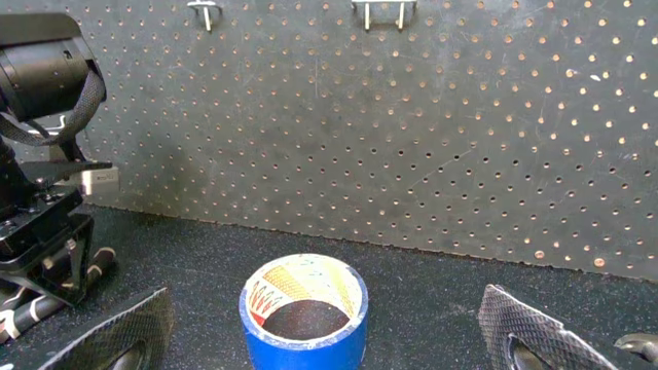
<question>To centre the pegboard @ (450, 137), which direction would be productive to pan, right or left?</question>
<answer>right</answer>
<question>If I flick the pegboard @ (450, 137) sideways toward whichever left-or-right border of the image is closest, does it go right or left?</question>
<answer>right</answer>
